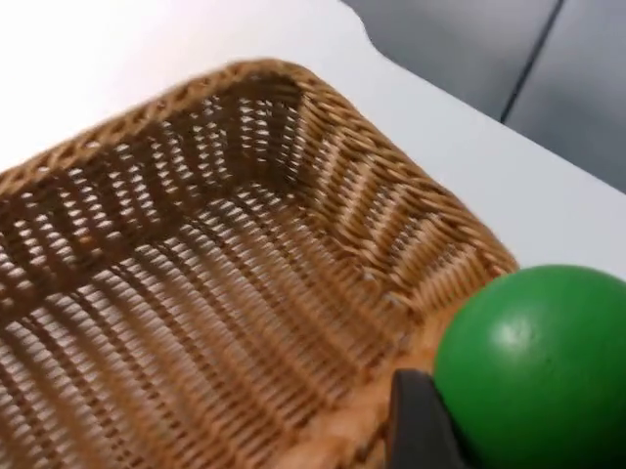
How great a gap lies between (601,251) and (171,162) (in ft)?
0.960

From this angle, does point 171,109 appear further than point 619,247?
No

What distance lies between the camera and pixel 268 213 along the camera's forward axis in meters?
0.392

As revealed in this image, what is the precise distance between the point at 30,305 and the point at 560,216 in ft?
1.152

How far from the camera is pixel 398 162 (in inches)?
13.02

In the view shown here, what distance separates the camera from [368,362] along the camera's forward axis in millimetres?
349

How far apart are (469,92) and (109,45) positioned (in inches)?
11.84

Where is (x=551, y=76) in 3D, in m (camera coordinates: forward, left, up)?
(0.475, -0.189, 0.138)

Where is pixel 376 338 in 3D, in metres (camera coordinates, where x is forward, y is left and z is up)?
(0.356, -0.038, -0.052)

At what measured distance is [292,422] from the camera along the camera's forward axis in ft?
1.083

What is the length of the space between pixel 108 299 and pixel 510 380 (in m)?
0.299

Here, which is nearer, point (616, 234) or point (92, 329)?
point (92, 329)

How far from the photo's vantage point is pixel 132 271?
365 mm

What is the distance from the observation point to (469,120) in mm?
457

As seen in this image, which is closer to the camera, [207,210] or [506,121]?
[207,210]

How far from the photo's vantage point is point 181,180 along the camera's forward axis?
370 mm

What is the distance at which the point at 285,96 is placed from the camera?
36.7cm
